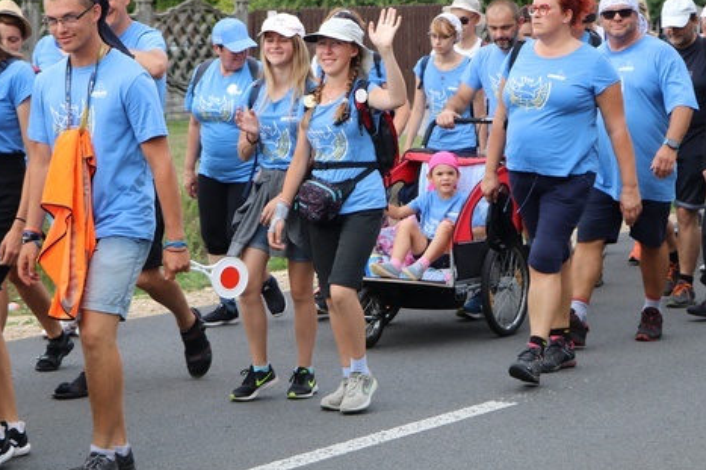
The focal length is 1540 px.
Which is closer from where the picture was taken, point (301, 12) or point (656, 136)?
point (656, 136)

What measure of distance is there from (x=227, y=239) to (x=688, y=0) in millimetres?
3592

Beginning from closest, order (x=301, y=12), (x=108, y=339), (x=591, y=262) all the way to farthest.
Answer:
1. (x=108, y=339)
2. (x=591, y=262)
3. (x=301, y=12)

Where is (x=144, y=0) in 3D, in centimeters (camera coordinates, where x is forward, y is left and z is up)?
(2437, 332, 373)

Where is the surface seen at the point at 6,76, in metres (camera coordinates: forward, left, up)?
(6.56, 1.49, 0.68)

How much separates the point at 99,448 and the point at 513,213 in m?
4.24

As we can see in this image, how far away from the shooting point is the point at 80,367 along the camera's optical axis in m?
8.84

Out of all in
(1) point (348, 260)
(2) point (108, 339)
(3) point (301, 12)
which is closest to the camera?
(2) point (108, 339)

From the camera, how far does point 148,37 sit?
26.9 feet

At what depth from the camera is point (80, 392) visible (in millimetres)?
8020

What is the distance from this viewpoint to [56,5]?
234 inches

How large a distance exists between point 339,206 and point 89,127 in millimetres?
1668

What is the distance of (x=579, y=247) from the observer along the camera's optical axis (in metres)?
9.31

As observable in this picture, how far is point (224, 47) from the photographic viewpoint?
30.3 feet

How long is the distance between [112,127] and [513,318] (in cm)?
447

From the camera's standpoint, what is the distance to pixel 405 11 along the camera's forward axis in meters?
24.2

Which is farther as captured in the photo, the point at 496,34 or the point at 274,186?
the point at 496,34

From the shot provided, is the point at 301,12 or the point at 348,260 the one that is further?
the point at 301,12

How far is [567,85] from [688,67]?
11.4 feet

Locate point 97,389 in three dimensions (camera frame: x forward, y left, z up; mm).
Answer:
(6054, 1004, -606)

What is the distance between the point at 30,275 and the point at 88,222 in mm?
460

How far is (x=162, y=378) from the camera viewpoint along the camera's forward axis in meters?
8.53

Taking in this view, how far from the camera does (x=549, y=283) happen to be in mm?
8244
